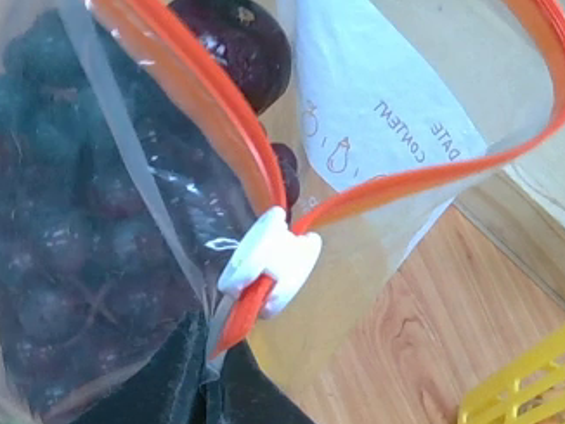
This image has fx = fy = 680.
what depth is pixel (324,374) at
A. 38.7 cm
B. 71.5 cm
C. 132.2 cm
A

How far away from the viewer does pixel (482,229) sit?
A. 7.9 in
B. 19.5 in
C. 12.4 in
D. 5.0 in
B

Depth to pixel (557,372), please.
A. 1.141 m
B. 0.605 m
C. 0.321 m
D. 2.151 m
C

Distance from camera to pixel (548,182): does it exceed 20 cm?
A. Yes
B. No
A

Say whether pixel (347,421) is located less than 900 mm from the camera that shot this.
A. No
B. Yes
B

